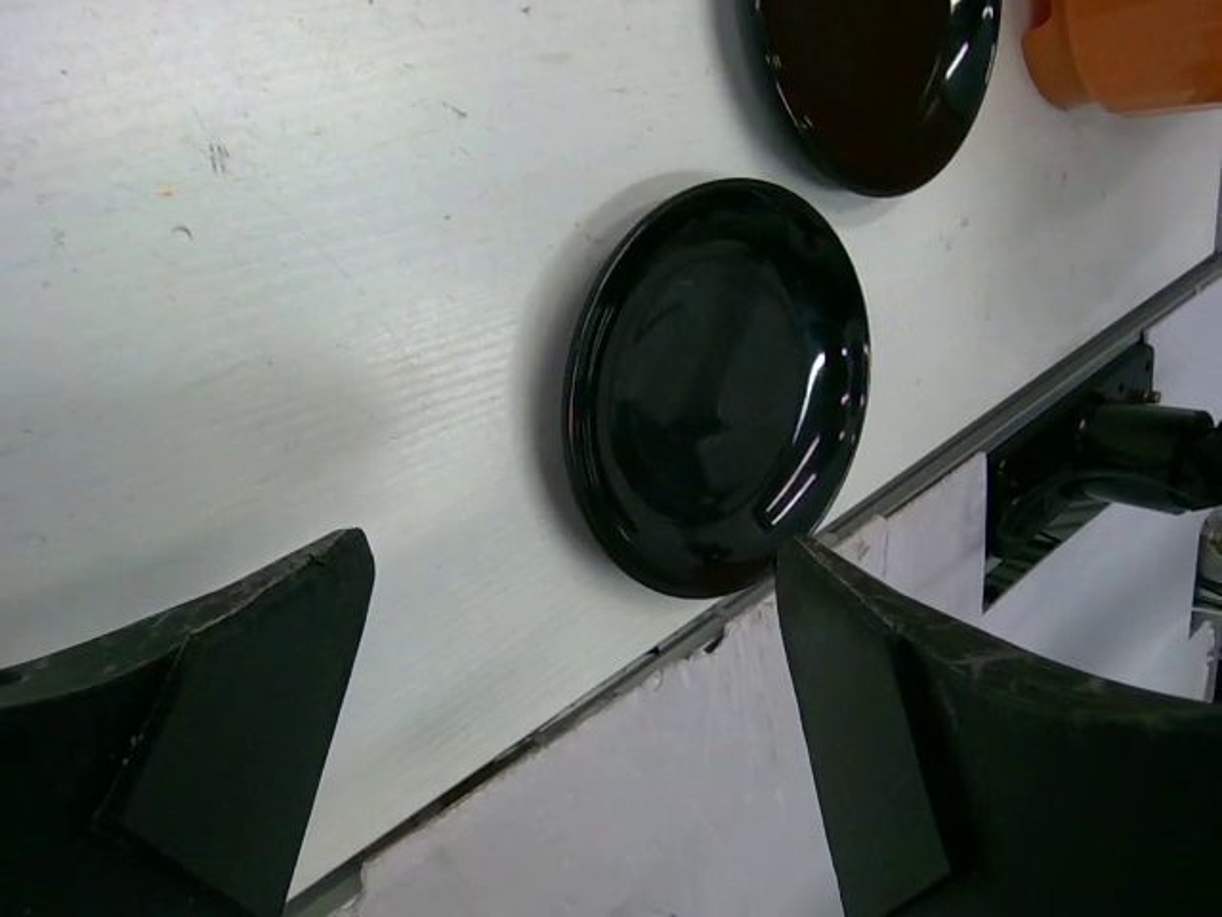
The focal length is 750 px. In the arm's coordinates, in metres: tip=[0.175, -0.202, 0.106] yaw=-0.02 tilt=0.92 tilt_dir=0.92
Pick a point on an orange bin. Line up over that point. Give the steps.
Orange bin: pixel (1127, 56)
Going straight down, the gripper lands at: (398, 478)
Offset right in the image: about 0.321 m
Offset up in the image: about 0.162 m
Image right, in the arm's axes = (cos(yaw), sin(yaw)) = (cos(-0.02), sin(-0.02)) = (1.000, -0.020)
Image up, in the arm's axes = (-sin(yaw), cos(yaw)) = (0.020, 1.000)
Move = offset right * image right + offset up * image up = 0.321 * (1.000, -0.020) + 0.162 * (0.020, 1.000) = (0.324, 0.156) m
Goal = tip + move = (0.175, -0.202) + (0.324, 0.156) = (0.499, -0.046) m
Distance to move = sqrt(0.324^2 + 0.156^2) = 0.360 m
Already lined up (within 0.02 m)? 0.360 >= 0.02, so no
